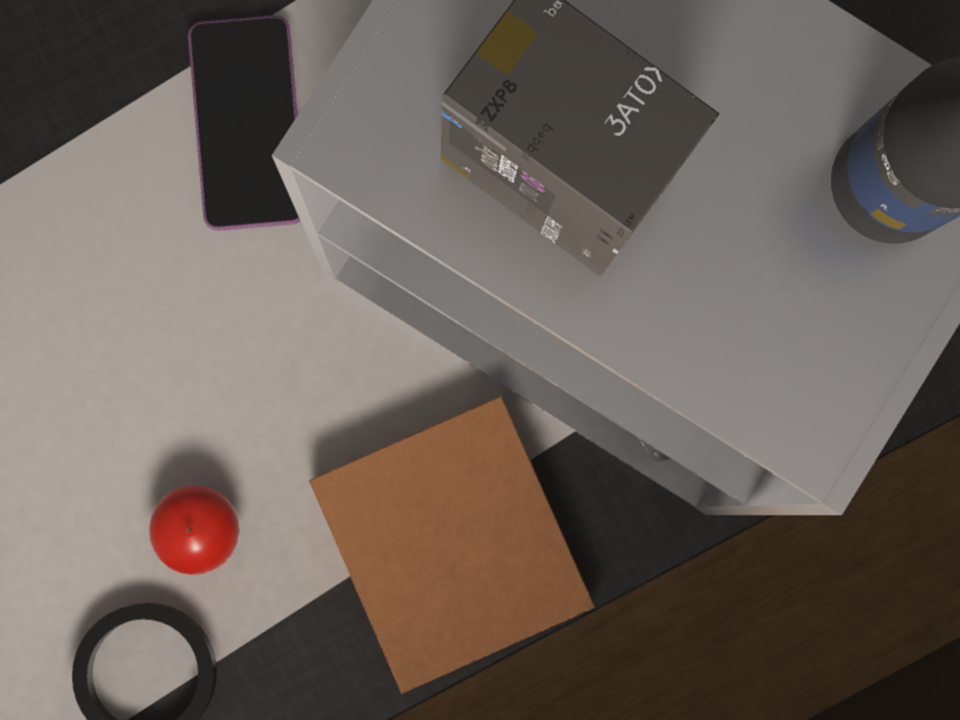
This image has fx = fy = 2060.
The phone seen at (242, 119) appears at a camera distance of 146.0 cm.
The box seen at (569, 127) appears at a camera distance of 83.2 cm.
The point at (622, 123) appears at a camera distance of 83.2 cm.
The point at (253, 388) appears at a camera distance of 145.4 cm.
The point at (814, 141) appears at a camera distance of 98.9 cm.
